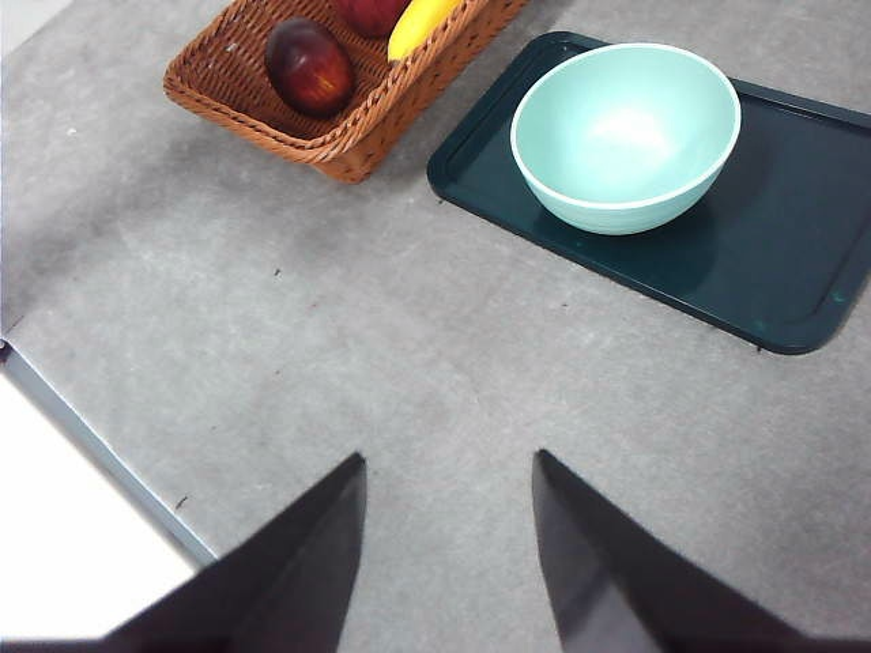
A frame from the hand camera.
Find the teal bowl at (623, 135) in the image. Is the dark tray at (766, 259) to the right or left of it?
1: left 2: right
2: right
Down or up: in the picture, where is the dark tray at (766, 259) compared with the teal bowl at (623, 135)?
1: down 2: up
1: down
Does a forward translation of 20 cm leave the gripper's fingertips short of the point level with the teal bowl at (623, 135)?
1: Yes 2: No
1: Yes
